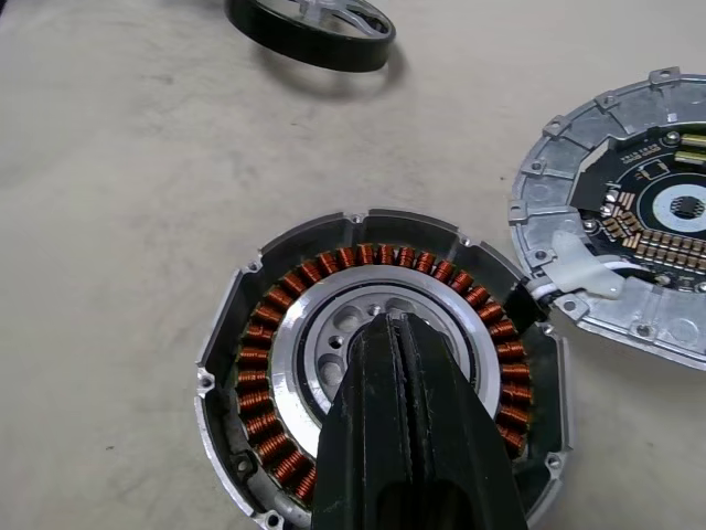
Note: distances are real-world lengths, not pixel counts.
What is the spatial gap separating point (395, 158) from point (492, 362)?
0.08m

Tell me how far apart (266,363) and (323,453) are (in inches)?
1.19

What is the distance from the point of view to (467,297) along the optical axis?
101 millimetres

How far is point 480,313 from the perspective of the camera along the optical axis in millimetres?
98

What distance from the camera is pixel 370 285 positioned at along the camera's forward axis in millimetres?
102

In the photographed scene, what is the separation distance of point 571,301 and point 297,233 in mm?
62

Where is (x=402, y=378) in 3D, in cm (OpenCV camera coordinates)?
(0.9, 1.9, 7.4)

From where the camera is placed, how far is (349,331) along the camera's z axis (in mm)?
93

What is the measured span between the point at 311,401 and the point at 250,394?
13 mm

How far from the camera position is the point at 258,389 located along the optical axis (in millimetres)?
88

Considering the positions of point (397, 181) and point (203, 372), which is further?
point (397, 181)

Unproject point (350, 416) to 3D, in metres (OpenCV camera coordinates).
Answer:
(0.000, 0.023, 0.066)

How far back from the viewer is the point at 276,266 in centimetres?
10.4

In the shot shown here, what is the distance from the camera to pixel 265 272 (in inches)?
3.99

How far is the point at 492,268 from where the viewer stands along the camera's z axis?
0.338 ft

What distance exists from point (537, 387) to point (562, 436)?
0.043ft

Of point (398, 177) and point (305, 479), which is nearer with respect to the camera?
point (305, 479)

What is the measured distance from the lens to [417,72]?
167 mm

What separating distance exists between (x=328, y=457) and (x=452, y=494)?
1.8 cm

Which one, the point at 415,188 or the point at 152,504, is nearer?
the point at 152,504

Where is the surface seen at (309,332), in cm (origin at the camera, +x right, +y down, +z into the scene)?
(-0.8, 1.4, 9.2)
